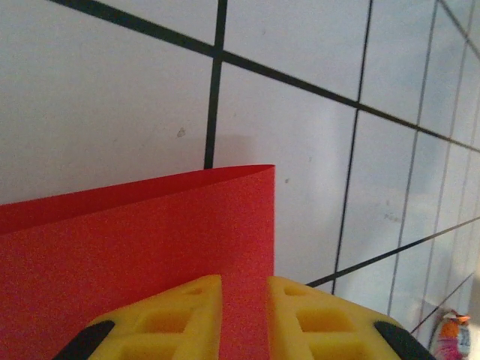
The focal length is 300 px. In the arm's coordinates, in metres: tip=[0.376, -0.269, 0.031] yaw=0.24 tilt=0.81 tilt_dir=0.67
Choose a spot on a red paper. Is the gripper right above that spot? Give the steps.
Red paper: at (88, 253)
Where the gripper would land: (227, 281)
Offset right in the picture ≈ -0.041 m
Offset up in the picture ≈ 0.021 m
Picture right, in the arm's axes = (cos(yaw), sin(yaw)) = (cos(0.24), sin(0.24)) = (0.971, 0.238)
Picture up, in the arm's axes = (-sin(yaw), cos(yaw)) = (-0.238, 0.971)
Move = offset right × picture right + offset up × picture up = -0.041 × (0.971, 0.238) + 0.021 × (-0.238, 0.971) = (-0.045, 0.011) m
New position = tip + move = (0.376, -0.269) + (-0.045, 0.011) = (0.331, -0.258) m
Distance to move = √((-0.045)² + 0.011²) = 0.046 m
Lined up (within 0.02 m)? 0.046 ≥ 0.02, so no
